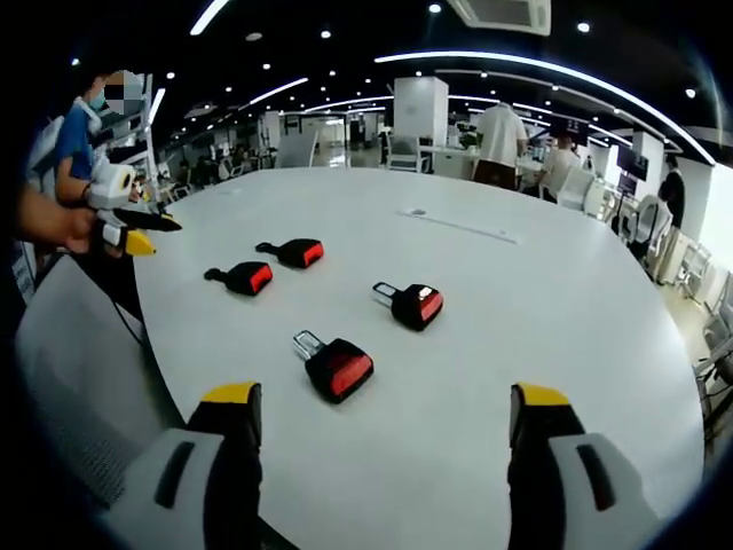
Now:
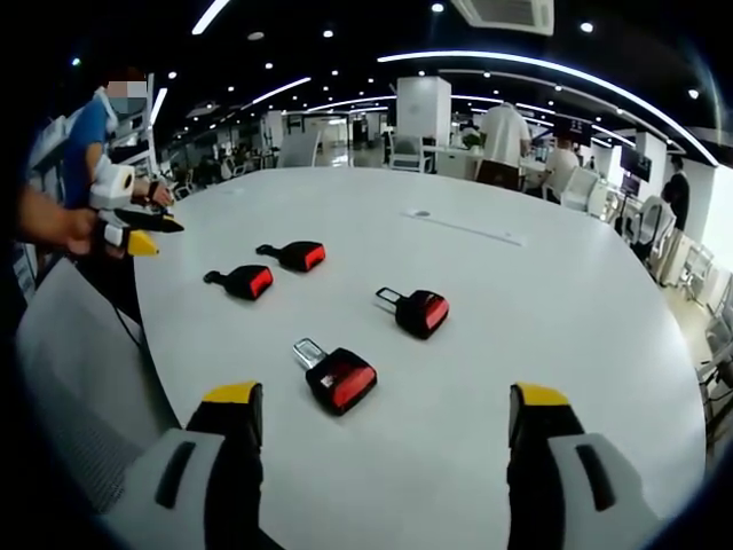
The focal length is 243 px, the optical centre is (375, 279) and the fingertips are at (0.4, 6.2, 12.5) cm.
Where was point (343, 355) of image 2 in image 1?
[340, 345]
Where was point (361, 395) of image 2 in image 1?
[358, 383]
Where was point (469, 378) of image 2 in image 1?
[463, 370]
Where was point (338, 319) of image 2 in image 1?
[336, 313]
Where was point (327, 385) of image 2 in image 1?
[326, 374]
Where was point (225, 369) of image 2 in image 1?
[225, 365]
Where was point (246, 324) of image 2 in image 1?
[246, 320]
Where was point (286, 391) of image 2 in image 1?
[286, 382]
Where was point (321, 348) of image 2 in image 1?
[319, 340]
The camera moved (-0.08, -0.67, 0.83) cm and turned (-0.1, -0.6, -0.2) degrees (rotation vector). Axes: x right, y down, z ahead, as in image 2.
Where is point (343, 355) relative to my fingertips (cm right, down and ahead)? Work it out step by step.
In image 1: (340, 345)
Lens distortion: small
Corrected for the turn = (340, 345) rotated by (0.1, 0.6, 0.2) degrees = (342, 344)
Parallax in y = 344 − 355 = -11 px
Pixels from centre = 344 − 279 = 65 px
Depth = (focal length × move down − pixels from centre × move ahead) ÷ parallax = (243 × (-0.67) − 65 × 0.83) ÷ (-11) = (-162.81 − 53.95) ÷ (-11) = -216.76 ÷ (-11) = 19.7 cm
Right of the camera ≈ -2.8 cm
Down from the camera ≈ 6.4 cm
From the fingertips = (right, down, depth) − fingertips = (-2.8, 6.4, 19.7) − (0.4, 6.2, 12.5) = (-3.2, 0.2, 7.2) cm
If I closed now, would that point be between the fingertips? no
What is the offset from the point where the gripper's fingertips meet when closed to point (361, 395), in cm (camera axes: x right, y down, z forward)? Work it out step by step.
In image 1: (358, 383)
Lens distortion: too large to triangulate
Estimated depth ≈ 18.8 cm
Right of the camera ≈ -1.2 cm
Down from the camera ≈ 9.8 cm
From the fingertips = (right, down, depth) − fingertips = (-1.2, 9.8, 18.8) − (0.4, 6.2, 12.5) = (-1.6, 3.6, 6.3) cm
If I closed now, would that point be between the fingertips? no
